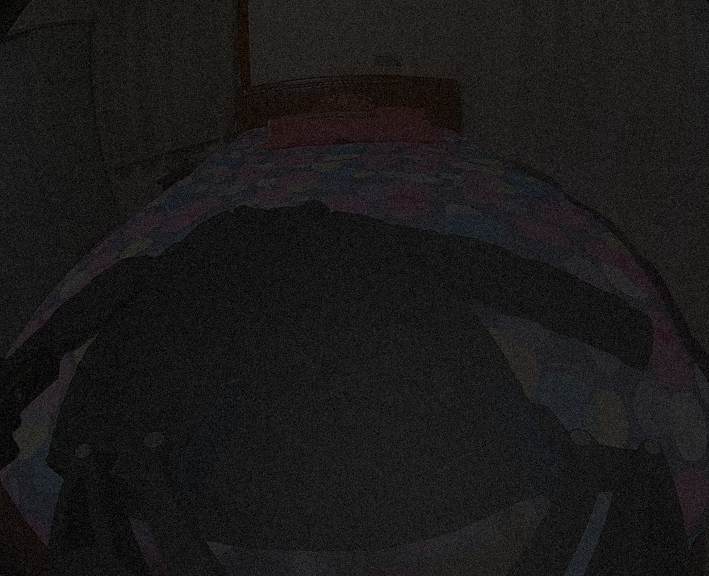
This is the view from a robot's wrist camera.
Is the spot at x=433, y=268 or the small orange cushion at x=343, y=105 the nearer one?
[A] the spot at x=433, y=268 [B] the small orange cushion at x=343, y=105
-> A
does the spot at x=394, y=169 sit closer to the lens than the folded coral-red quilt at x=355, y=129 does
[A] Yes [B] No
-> A
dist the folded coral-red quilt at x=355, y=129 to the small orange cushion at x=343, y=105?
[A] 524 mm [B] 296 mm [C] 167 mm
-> C
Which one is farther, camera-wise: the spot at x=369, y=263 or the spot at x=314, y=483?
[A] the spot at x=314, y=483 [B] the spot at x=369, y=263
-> B
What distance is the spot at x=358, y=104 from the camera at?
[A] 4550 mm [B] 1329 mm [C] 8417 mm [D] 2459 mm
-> B
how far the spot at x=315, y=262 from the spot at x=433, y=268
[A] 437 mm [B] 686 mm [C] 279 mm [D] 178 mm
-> D
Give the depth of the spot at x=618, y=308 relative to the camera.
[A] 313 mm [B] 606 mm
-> A
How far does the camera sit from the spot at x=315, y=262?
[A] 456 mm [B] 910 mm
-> A
